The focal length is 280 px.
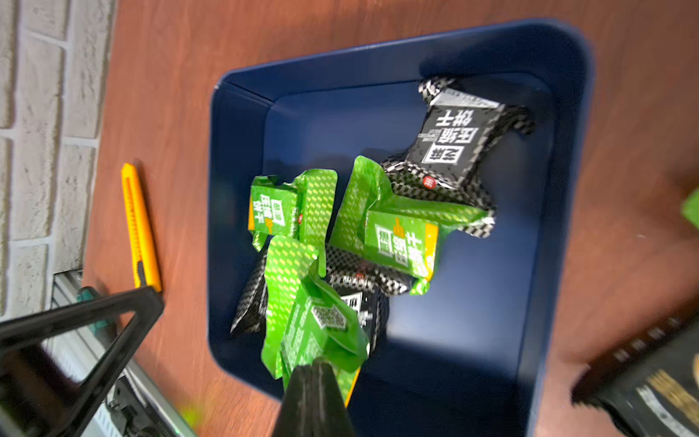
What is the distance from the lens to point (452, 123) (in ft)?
0.502

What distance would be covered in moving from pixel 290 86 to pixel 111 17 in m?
0.384

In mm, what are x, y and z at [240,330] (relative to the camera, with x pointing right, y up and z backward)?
(-85, -80, -211)

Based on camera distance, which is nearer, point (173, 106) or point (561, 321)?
point (561, 321)

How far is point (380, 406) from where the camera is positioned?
0.174 m

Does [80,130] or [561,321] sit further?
[80,130]

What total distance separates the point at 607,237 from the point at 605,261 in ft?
0.037

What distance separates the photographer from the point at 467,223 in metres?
0.157

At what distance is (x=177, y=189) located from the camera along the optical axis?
0.909 feet

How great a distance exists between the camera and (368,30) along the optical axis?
0.616 feet

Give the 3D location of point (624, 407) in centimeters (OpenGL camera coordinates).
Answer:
(12.0, -7.8, -14.0)

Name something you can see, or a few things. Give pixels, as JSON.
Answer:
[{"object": "green packet", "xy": [319, 322]}, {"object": "box", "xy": [405, 55]}]

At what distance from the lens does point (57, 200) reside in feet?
1.292

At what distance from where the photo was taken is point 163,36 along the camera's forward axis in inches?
10.52

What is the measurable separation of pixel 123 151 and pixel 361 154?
0.315 meters

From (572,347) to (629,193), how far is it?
0.075 meters

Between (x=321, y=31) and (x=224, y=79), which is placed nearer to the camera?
(x=224, y=79)

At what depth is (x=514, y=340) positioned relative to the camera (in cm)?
16.9
